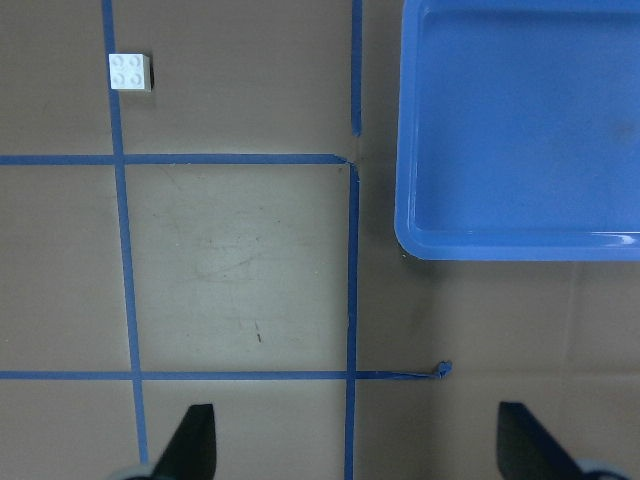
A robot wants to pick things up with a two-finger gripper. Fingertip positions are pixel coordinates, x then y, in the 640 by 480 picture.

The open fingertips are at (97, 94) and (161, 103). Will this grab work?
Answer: No

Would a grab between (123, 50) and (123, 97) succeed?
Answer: Yes

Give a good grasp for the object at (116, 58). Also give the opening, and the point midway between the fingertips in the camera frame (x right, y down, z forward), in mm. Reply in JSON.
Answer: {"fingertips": [[105, 73], [160, 74]], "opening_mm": 53, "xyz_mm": [-185, -164, 451]}

